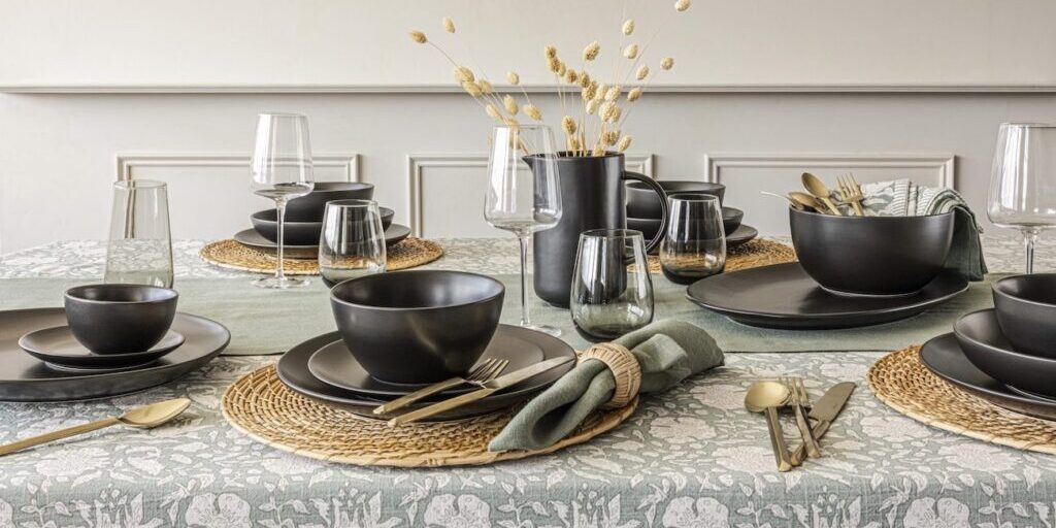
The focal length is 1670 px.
Distance of the spot at pixel (612, 165) from the lens? Give it in m.
The depth is 2.01 metres.
Distance of the green linen napkin near (598, 383) from the lens? Give it in m.
The depth is 1.50 metres.
Distance of the black dinner plate near (364, 402) from the lens? Give it in m.
The depth is 1.48 metres.
Distance of the black serving bowl near (417, 322) from the lens? Give it in m.
The depth is 1.49 metres.
Distance of the clear drinking glass near (524, 192) from the lens? Give it in m.
The depth is 1.86 metres.
Distance of the woven rattan placemat near (375, 436) from the lens? Give it in m.
The depth is 1.47 metres.
Depth of the gold knife near (482, 393) from the viewer? Give it in m.
About 1.48 metres from the camera.
